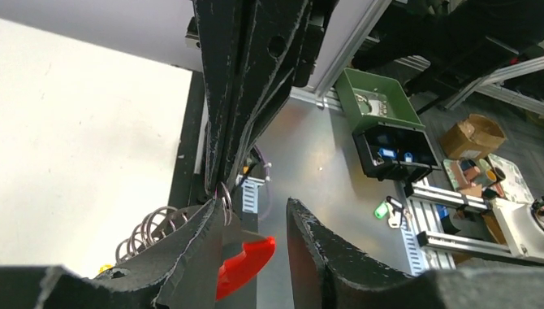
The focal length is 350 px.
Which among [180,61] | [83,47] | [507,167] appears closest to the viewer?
[83,47]

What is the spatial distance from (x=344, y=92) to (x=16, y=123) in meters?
0.73

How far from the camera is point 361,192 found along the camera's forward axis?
793 millimetres

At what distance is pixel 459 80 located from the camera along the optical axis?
1.85 meters

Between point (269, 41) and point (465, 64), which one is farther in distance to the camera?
point (465, 64)

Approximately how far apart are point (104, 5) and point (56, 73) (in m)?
0.18

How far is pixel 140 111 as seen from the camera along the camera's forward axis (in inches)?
27.27

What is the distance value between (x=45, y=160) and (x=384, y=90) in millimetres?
870

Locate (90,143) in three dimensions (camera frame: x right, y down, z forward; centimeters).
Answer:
(-32.2, -1.9, 61.2)

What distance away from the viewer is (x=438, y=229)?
2.683ft

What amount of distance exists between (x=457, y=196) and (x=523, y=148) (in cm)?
271.9

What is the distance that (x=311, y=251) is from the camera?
8.8cm

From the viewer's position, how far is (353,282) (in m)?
0.06

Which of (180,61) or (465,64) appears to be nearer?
(180,61)

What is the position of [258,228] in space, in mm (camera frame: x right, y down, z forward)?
(-25, 136, 643)

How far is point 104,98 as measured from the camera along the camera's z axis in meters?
0.68

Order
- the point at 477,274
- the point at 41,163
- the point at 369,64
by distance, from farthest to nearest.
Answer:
the point at 369,64
the point at 41,163
the point at 477,274

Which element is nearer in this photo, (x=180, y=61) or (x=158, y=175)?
(x=158, y=175)

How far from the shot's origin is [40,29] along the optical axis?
721 mm

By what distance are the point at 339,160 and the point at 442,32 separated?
4.193ft

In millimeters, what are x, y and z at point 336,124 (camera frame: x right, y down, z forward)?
(162, -74, 897)

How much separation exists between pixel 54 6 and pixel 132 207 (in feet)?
1.59

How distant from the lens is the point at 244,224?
2.077ft
